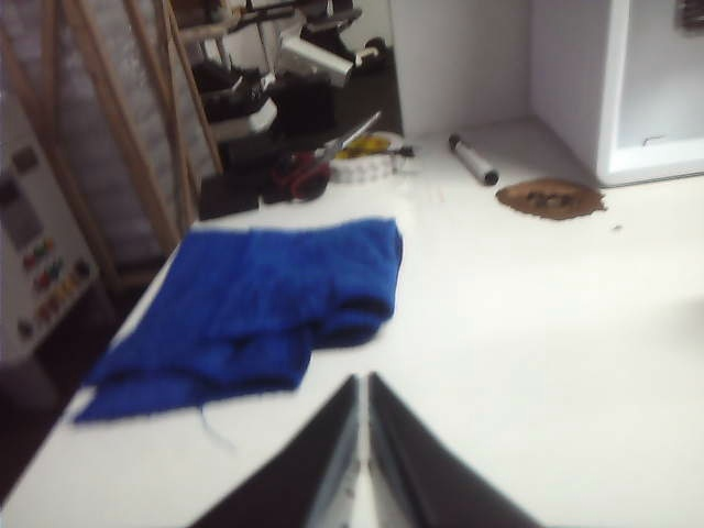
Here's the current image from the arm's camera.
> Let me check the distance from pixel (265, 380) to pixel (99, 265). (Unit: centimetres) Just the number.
162.8
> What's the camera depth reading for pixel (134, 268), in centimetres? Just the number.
185.9
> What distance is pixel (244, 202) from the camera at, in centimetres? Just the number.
61.7
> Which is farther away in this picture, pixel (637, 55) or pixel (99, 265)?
pixel (99, 265)
